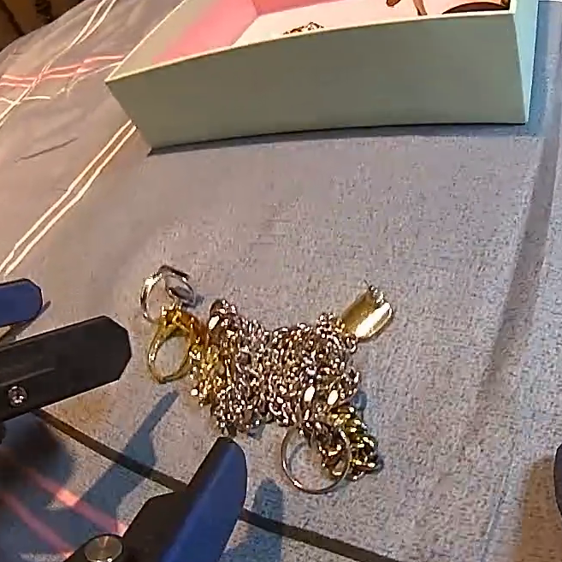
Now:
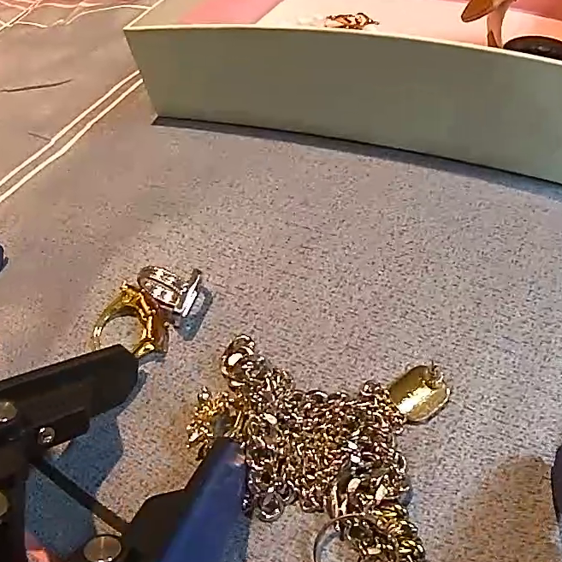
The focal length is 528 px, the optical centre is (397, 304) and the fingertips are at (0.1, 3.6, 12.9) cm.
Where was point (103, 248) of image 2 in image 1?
[115, 264]
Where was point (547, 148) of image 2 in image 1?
[474, 94]
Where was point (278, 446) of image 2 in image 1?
[253, 376]
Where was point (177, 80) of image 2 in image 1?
[159, 114]
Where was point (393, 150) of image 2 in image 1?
[349, 129]
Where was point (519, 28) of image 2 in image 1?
[452, 0]
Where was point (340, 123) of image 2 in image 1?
[299, 117]
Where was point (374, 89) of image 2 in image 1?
[314, 80]
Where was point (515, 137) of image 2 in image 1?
[446, 91]
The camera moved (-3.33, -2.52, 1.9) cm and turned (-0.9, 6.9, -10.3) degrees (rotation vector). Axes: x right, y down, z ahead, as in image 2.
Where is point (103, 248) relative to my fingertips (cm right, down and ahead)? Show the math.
Match in image 1: (115, 264)
Lens distortion: large, but it has little effect on this depth
With the camera's turn undone = (115, 264) rotated by (0.9, -6.9, 10.3) degrees = (41, 193)
Shift in x = 41 − 103 = -62 px
Pixels from centre = 41 − 397 = -356 px
Depth = (focal length × move right − pixels from centre × move ahead) / shift = (528 × (-3.33) − (-356) × 1.9) / (-62) = (-1758.24 − (-676.4)) / (-62) = -1081.84 / (-62) = 17.4 cm
Right of the camera ≈ -11.0 cm
Down from the camera ≈ -2.1 cm
From the fingertips = (right, down, depth) − fingertips = (-11.0, -2.1, 17.4) − (0.1, 3.6, 12.9) = (-11.1, -5.7, 4.5) cm
Is that point where the fingertips would close? no
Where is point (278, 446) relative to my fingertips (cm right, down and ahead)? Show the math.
Match in image 1: (253, 376)
Lens distortion: small
With the camera's turn undone = (253, 376) rotated by (0.9, -6.9, 10.3) degrees = (172, 337)
Shift in y = 337 − 446 = -109 px
Pixels from centre = 337 − 304 = 33 px
Depth = (focal length × move down − pixels from centre × move ahead) / shift = (528 × (-2.52) − 33 × 1.9) / (-109) = (-1330.56 − 62.7) / (-109) = -1393.26 / (-109) = 12.8 cm
Right of the camera ≈ -3.0 cm
Down from the camera ≈ 3.6 cm
From the fingertips = (right, down, depth) − fingertips = (-3.0, 3.6, 12.8) − (0.1, 3.6, 12.9) = (-3.1, 0.0, -0.1) cm
Is that point where the fingertips would close? maybe
